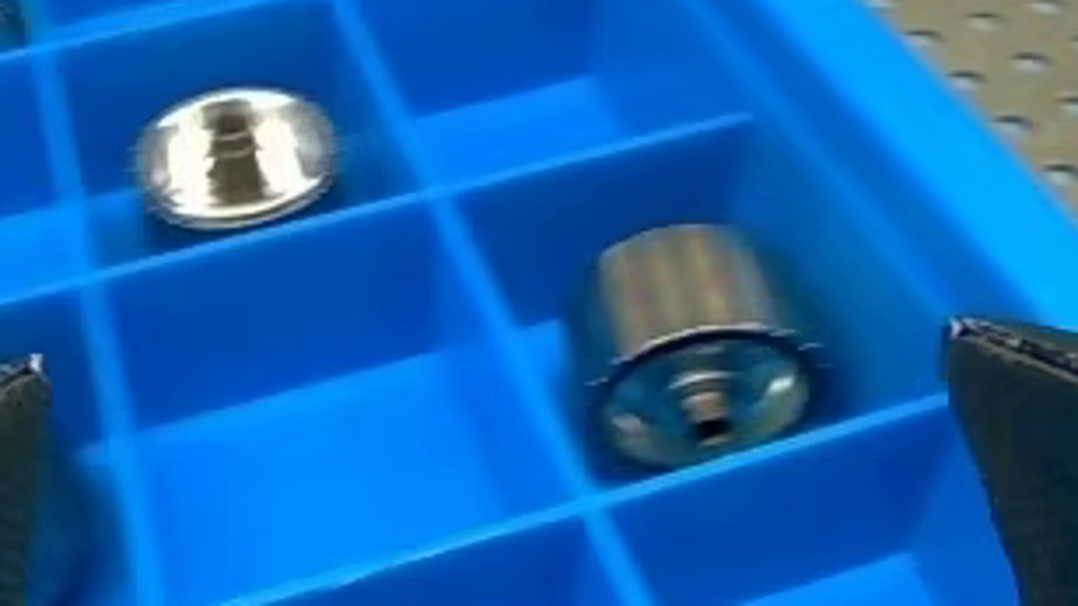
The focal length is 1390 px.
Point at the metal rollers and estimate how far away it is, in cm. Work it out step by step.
Position in the image: (236, 155)
Endpoints: (138, 161), (334, 161)
Apparent size = 334 - 138 = 196 px
True size ≈ 3.2 cm
Distance from the camera = focal length * true size / apparent size = 1390 * 3.2 / 196 = 22.7 cm
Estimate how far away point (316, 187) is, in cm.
22.1
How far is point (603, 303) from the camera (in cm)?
19.5
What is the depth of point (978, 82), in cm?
28.1
